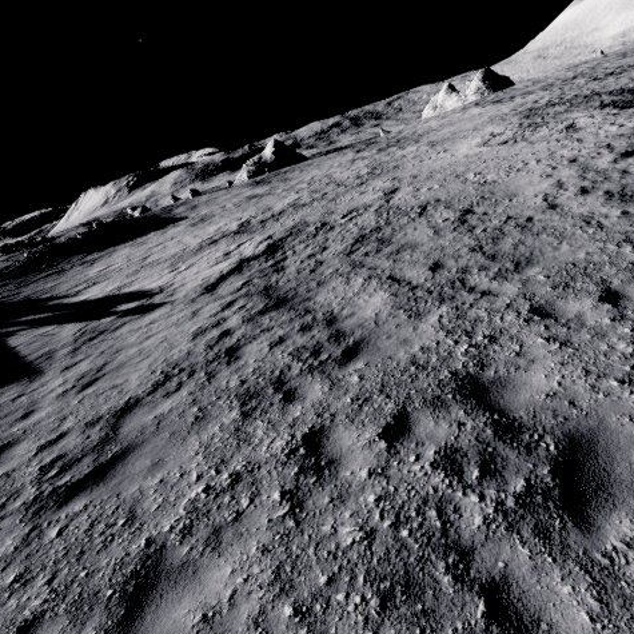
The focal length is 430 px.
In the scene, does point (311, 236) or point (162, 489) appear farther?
point (311, 236)

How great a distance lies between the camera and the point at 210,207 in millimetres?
49347

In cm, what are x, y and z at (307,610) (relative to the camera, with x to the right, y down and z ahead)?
(-7, 227, 319)

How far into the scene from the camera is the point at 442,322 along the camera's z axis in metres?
7.25

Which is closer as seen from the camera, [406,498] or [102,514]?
[406,498]

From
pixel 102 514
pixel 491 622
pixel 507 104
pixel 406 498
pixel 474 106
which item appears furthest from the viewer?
pixel 474 106

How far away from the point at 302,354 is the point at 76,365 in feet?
21.5

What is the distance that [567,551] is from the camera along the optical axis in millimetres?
3001

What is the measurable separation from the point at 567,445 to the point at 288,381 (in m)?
4.14

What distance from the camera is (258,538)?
400cm

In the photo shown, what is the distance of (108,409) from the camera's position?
789cm

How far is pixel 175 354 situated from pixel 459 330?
6162 millimetres

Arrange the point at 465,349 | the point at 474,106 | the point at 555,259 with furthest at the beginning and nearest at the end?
1. the point at 474,106
2. the point at 555,259
3. the point at 465,349

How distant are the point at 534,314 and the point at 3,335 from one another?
59.8 ft

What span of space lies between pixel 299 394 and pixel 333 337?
1.94 metres

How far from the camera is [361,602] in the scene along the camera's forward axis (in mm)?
3119

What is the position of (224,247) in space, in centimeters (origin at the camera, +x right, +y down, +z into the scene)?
(-454, -343, 2212)

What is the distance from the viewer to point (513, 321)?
21.4 feet

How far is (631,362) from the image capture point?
477cm

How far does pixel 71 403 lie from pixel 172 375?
2080 millimetres

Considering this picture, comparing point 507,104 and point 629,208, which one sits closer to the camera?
point 629,208

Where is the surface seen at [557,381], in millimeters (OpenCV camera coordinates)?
(2907, 776, 4908)

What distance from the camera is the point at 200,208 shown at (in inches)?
2006
